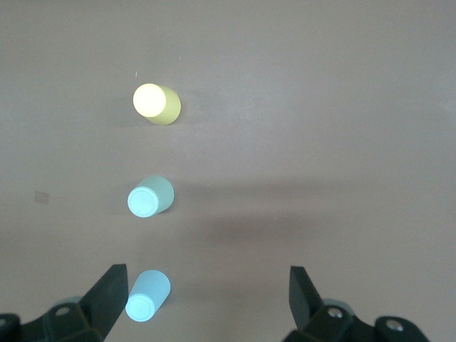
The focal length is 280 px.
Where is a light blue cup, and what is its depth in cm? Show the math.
Position in the image: (151, 288)
Opposite edges: (131, 318), (161, 273)
Size in pixels = sqrt((161 - 131)**2 + (318 - 273)**2) = 54 px
True size ~ 10.1 cm
Distance = focal length * true size / size in pixels = 280 * 10.1 / 54 = 52.4 cm
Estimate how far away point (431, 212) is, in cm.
55.9
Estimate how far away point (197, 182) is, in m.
0.566
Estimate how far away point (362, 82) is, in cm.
53.4
